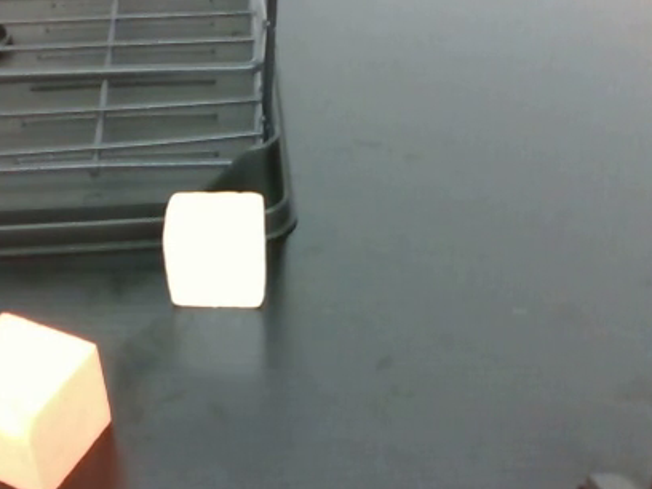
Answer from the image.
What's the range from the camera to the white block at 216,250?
373 millimeters
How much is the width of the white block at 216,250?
39 millimeters
